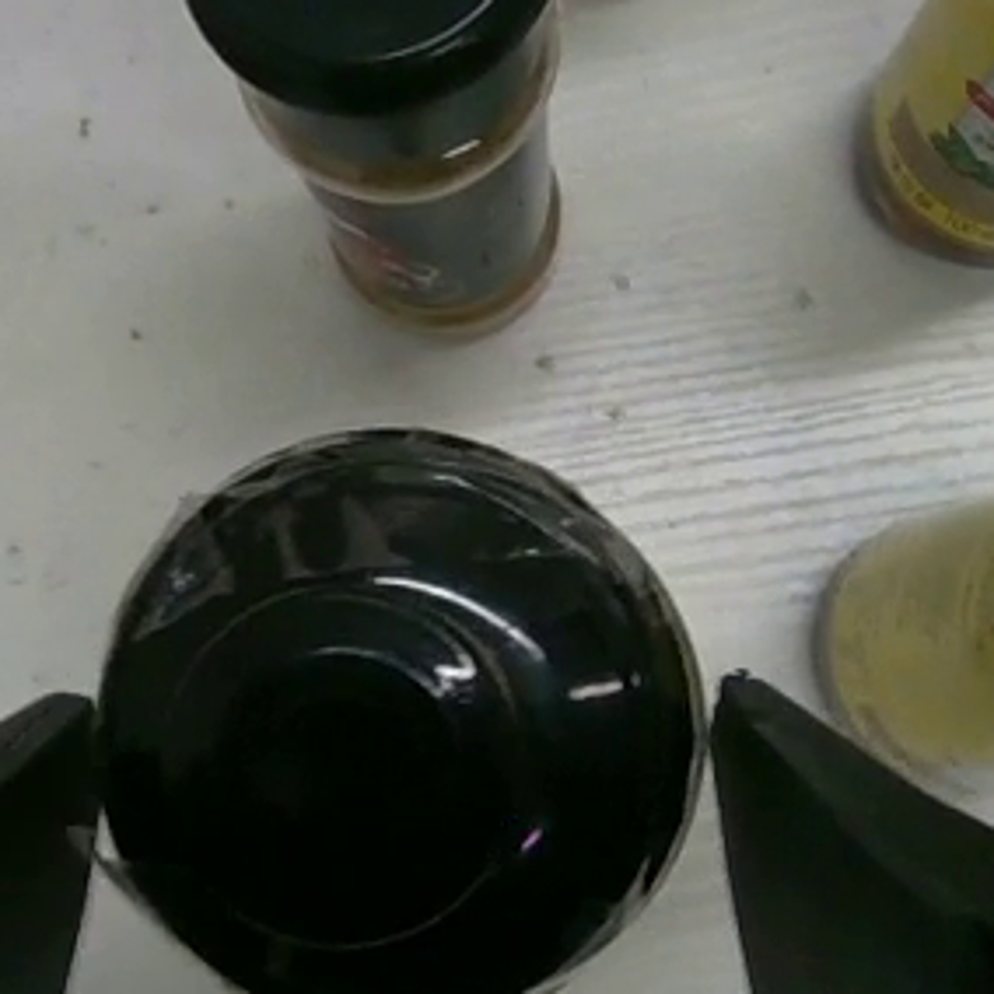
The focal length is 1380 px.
- How much jaw opening does the black-domed jar near <400, 687> require? (Unit: m) Roughly is fine.
- 0.06 m
